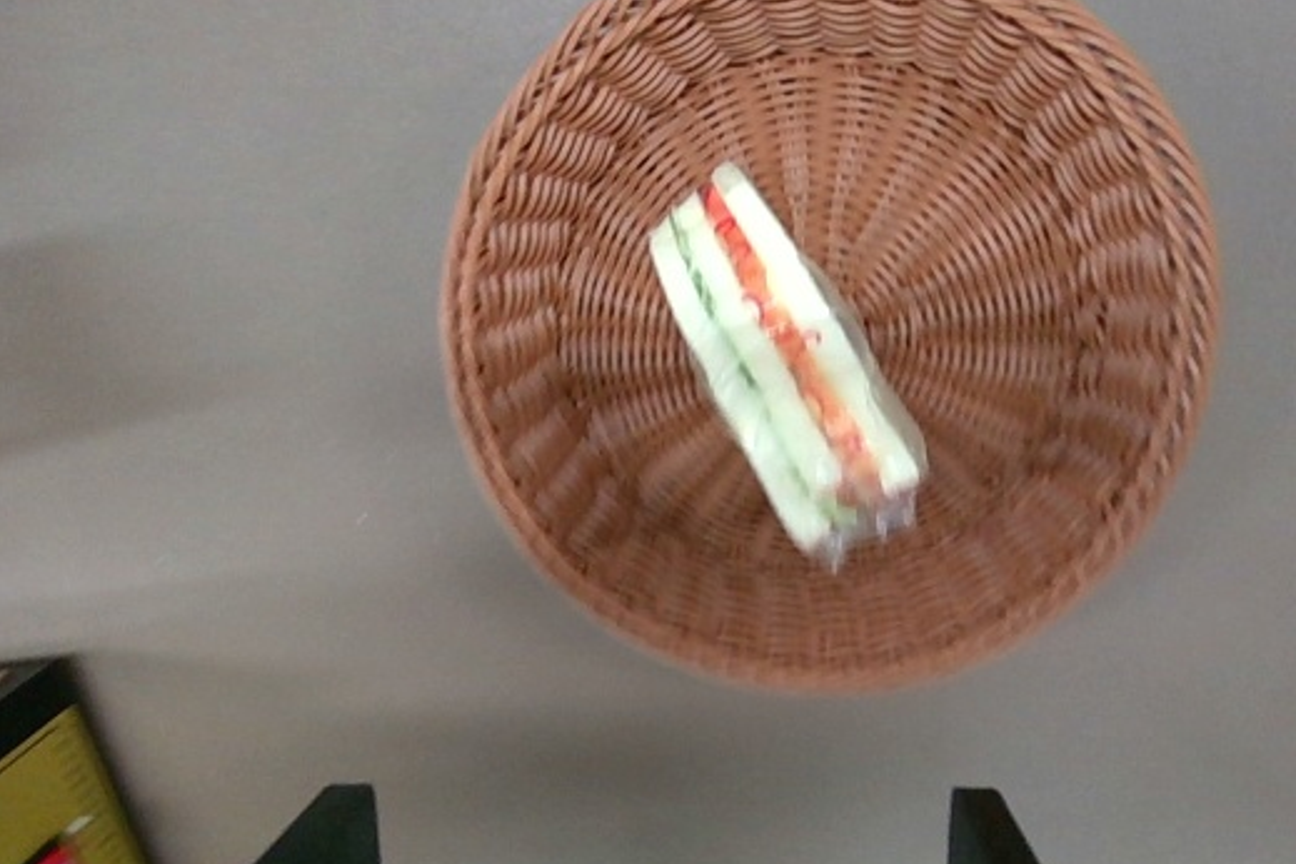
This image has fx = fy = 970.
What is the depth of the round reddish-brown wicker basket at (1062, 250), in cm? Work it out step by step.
Actual size ≈ 28.5 cm
Opposite edges: (450, 256), (1211, 351)
Size in the image = sqrt((1211 - 450)^2 + (351 - 256)^2) = 767 px
Distance = focal length * actual size / size in the image = 970 * 28.5 / 767 = 36.0 cm
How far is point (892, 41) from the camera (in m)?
0.358
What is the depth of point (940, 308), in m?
0.397
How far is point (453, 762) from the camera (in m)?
0.499
